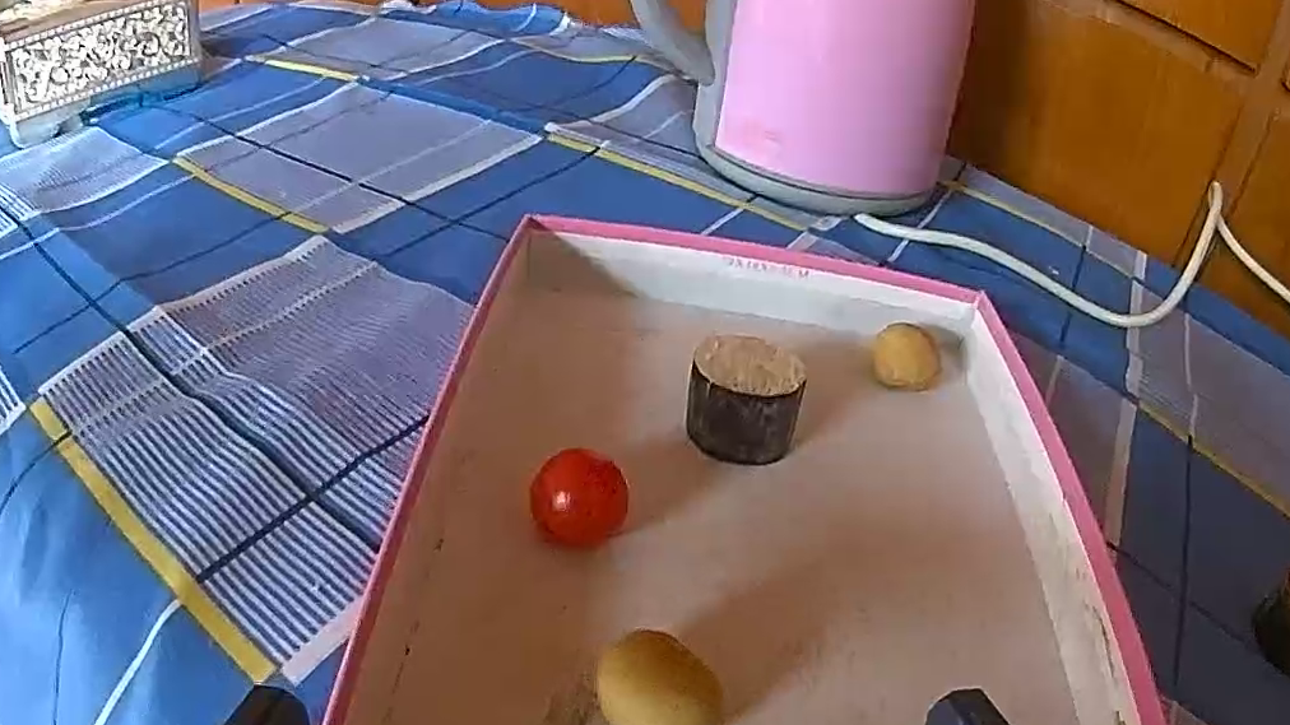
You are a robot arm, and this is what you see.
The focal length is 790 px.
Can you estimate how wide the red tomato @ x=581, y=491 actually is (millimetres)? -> Approx. 25 millimetres
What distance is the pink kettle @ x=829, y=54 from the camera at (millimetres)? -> Approx. 326 millimetres
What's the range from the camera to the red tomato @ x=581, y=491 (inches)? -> Approx. 7.7 inches
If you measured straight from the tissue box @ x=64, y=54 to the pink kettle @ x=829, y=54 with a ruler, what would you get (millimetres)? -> Approx. 501 millimetres
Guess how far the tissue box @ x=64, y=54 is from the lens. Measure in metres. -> Approx. 0.392 metres
